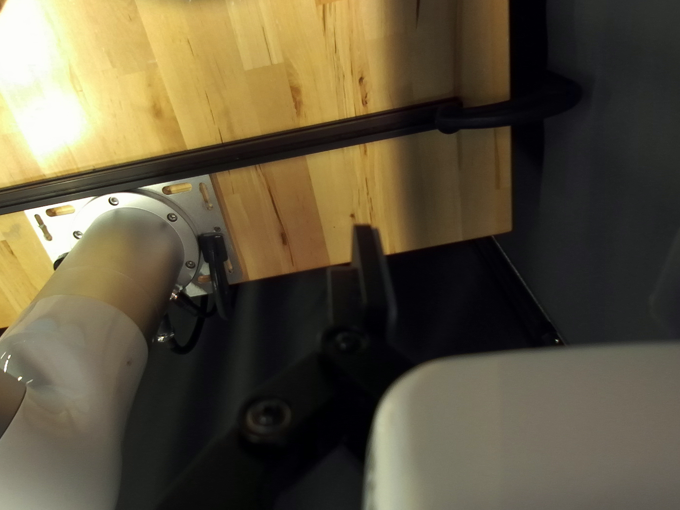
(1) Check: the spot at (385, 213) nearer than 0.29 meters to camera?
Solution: no
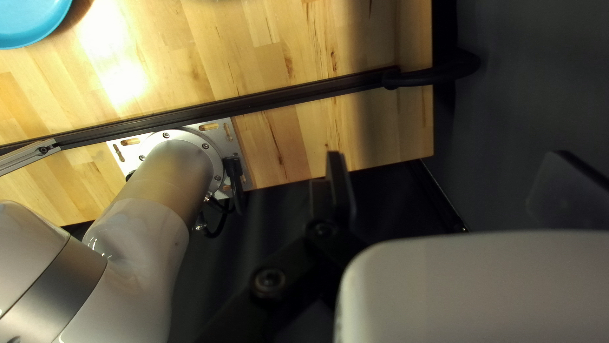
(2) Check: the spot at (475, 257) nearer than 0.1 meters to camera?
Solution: yes
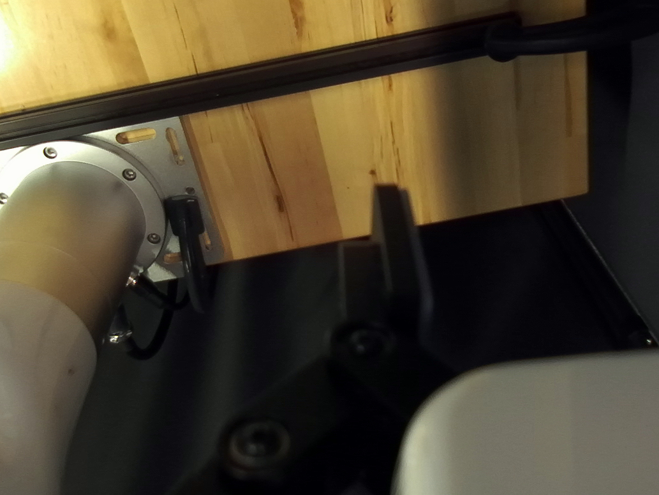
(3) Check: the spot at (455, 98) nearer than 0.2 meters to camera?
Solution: no
